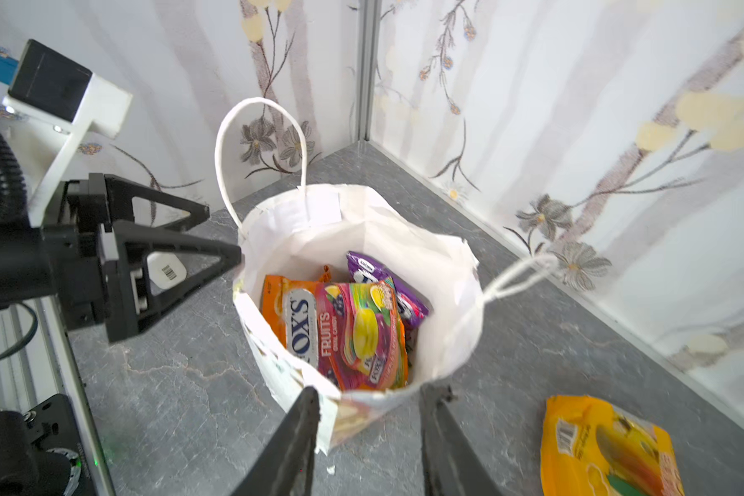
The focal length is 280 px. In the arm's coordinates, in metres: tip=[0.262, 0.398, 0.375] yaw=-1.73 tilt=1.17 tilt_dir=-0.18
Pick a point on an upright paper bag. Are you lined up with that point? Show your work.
Upright paper bag: at (445, 282)
Where the gripper would land if lowered straight down: (350, 474)
Error right in the picture ≈ 0.098 m
Error up in the picture ≈ 0.145 m
Picture right, in the arm's axes = (cos(yaw), sin(yaw)) = (cos(-1.73), sin(-1.73)) = (-0.159, -0.987)
Picture up, in the arm's axes = (-sin(yaw), cos(yaw)) = (0.987, -0.159)
Move = error right · picture right + error up · picture up = 0.098 · (-0.159, -0.987) + 0.145 · (0.987, -0.159) = (0.128, -0.120) m
New position = tip + move = (0.262, 0.398) + (0.128, -0.120) = (0.390, 0.278) m
Distance to move = √(0.128² + (-0.120)²) = 0.175 m
Lined up (within 0.02 m)? 0.175 ≥ 0.02, so no
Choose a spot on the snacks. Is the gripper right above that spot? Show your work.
Snacks: at (358, 334)
Where the gripper would land if lowered straight down: (350, 474)
Error right in the picture ≈ 0.005 m
Error up in the picture ≈ 0.110 m
Picture right, in the arm's axes = (cos(yaw), sin(yaw)) = (cos(-1.73), sin(-1.73)) = (-0.159, -0.987)
Picture up, in the arm's axes = (-sin(yaw), cos(yaw)) = (0.987, -0.159)
Move = error right · picture right + error up · picture up = 0.005 · (-0.159, -0.987) + 0.110 · (0.987, -0.159) = (0.108, -0.022) m
New position = tip + move = (0.262, 0.398) + (0.108, -0.022) = (0.370, 0.376) m
Distance to move = √(0.108² + (-0.022)²) = 0.110 m
Lined up (within 0.02 m)? 0.110 ≥ 0.02, so no
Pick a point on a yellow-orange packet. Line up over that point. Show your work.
Yellow-orange packet: at (607, 452)
Where the gripper would land if lowered straight down: (350, 474)
Error right in the picture ≈ 0.319 m
Error up in the picture ≈ 0.016 m
Picture right, in the arm's axes = (cos(yaw), sin(yaw)) = (cos(-1.73), sin(-1.73)) = (-0.159, -0.987)
Picture up, in the arm's axes = (-sin(yaw), cos(yaw)) = (0.987, -0.159)
Move = error right · picture right + error up · picture up = 0.319 · (-0.159, -0.987) + 0.016 · (0.987, -0.159) = (-0.035, -0.317) m
New position = tip + move = (0.262, 0.398) + (-0.035, -0.317) = (0.227, 0.081) m
Distance to move = √((-0.035)² + (-0.317)²) = 0.319 m
Lined up to begin with (within 0.02 m)? 0.319 ≥ 0.02, so no
